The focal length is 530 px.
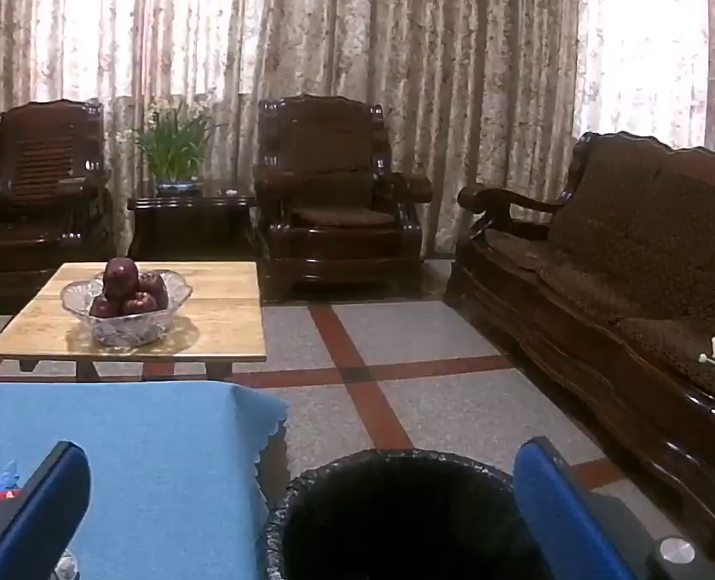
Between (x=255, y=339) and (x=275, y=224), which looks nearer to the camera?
(x=255, y=339)

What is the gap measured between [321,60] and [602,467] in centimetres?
263.3

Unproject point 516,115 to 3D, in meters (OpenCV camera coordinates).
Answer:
(1.121, -1.199, 3.371)

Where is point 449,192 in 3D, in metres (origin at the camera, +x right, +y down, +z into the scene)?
(0.626, -0.651, 3.456)

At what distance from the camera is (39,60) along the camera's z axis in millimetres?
2444

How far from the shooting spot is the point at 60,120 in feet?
8.127

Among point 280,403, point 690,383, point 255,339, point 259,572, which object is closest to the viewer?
point 259,572

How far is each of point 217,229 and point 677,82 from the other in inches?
93.67

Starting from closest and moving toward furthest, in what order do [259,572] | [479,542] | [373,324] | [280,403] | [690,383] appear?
[259,572]
[479,542]
[280,403]
[690,383]
[373,324]

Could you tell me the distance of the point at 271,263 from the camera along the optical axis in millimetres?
2464

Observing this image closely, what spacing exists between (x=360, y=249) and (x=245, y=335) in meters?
1.561

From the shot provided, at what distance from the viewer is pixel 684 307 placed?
1.669 meters

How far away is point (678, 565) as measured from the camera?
0.071 meters

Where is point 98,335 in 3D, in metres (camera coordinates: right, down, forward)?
(-0.493, 0.089, 0.911)

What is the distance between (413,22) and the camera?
3008 mm

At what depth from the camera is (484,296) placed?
2306mm

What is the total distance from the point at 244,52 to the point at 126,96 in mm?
742

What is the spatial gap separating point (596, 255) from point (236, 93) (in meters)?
2.158

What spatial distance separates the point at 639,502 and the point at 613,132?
1939mm

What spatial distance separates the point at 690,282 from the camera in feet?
5.538

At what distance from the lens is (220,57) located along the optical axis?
109.41 inches

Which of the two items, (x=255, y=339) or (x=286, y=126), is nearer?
(x=255, y=339)

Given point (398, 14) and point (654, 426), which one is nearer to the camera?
point (654, 426)
